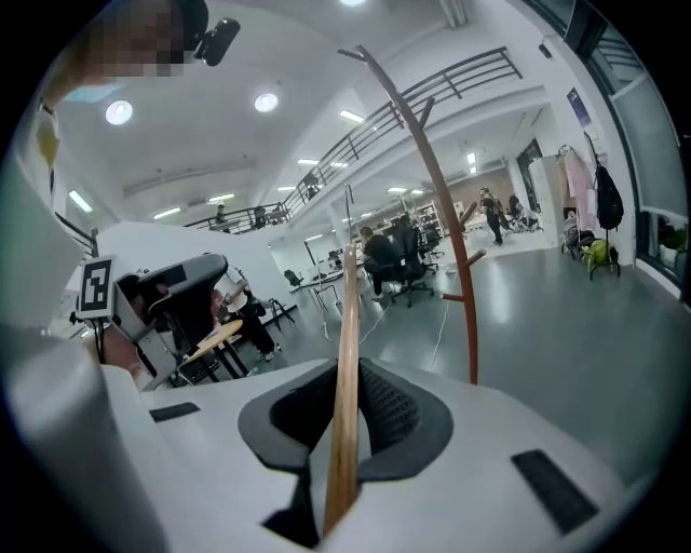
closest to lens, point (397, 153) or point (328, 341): point (328, 341)
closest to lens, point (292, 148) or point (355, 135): point (355, 135)
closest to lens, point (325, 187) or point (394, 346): point (394, 346)
